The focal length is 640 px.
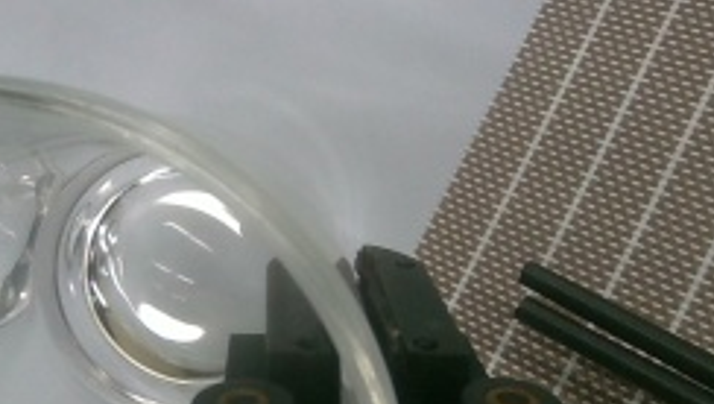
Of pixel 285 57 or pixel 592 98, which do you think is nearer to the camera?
pixel 592 98

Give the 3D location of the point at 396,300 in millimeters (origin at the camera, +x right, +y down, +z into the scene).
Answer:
(5, 14, 88)

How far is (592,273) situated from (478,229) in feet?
0.08

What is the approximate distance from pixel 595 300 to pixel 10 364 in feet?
0.47

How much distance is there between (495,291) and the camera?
0.441 ft

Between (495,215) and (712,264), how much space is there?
4.0 centimetres

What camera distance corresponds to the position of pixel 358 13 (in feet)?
0.54

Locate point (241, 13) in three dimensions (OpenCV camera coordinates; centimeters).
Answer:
(-3.1, -5.1, 17.3)

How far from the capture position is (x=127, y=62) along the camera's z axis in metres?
0.18

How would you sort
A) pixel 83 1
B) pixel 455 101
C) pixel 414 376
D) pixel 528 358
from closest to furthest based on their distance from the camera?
pixel 414 376 < pixel 528 358 < pixel 455 101 < pixel 83 1

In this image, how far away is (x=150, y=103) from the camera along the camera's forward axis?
172mm

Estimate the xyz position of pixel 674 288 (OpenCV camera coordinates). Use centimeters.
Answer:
(5.9, 1.7, 12.7)

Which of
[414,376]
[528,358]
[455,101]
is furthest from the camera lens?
[455,101]

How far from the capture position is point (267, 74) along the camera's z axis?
0.541 ft

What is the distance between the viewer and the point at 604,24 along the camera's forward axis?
0.481ft

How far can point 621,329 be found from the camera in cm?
10.7

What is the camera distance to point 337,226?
0.15 meters

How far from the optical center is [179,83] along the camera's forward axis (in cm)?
17.2

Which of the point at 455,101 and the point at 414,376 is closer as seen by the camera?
the point at 414,376

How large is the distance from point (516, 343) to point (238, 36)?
0.344 feet

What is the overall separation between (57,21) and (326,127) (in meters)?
0.10

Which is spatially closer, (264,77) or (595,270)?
(595,270)
